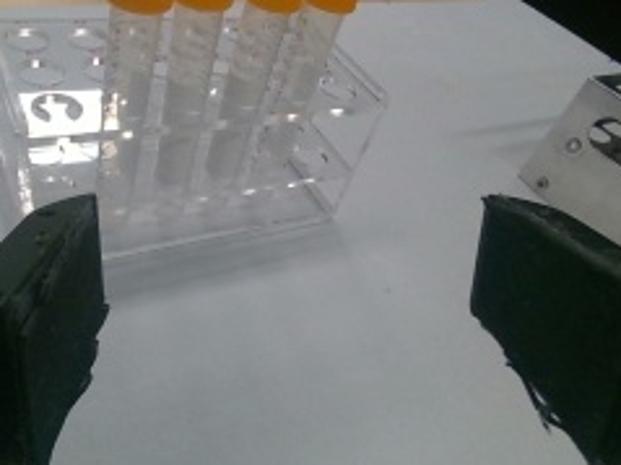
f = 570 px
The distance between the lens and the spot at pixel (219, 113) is 0.21 m.
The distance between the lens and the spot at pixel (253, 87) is 0.21 m.
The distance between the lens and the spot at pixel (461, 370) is 0.25 m.
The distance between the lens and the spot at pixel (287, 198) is 0.28 m.
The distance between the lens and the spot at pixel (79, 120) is 0.18 m.
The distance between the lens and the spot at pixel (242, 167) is 0.24 m.
